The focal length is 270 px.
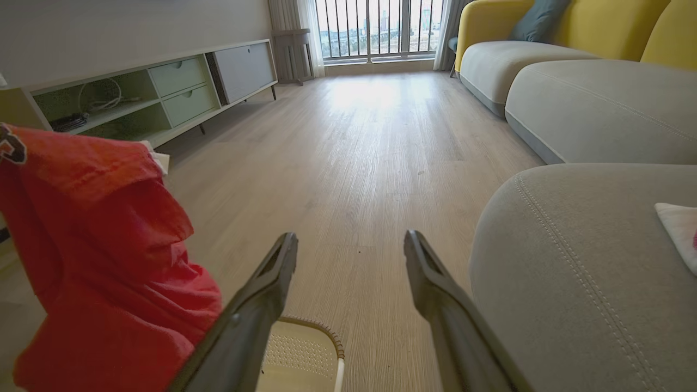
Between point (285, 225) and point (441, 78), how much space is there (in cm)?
263.1

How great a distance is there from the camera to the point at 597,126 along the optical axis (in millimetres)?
771

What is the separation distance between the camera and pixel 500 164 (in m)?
1.162

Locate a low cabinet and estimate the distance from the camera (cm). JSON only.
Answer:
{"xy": [163, 92], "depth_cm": 133.9}

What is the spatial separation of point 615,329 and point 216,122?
7.932 ft

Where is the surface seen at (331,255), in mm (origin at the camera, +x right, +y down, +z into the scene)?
(-46, 177, 796)

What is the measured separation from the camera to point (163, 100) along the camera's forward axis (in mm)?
1348

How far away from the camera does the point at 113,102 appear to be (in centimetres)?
126.2

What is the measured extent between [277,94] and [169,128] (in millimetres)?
1610

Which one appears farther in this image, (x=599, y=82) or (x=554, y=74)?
(x=554, y=74)

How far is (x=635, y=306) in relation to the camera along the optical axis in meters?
0.217

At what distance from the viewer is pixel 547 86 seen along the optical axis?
3.467 feet

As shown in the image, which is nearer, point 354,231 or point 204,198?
point 354,231

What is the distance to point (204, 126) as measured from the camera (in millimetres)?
2098

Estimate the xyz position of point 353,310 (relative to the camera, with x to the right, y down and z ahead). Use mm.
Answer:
(13, 274, 637)

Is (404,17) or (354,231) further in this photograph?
(404,17)

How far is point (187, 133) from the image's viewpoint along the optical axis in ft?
6.436

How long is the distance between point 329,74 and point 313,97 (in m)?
1.140
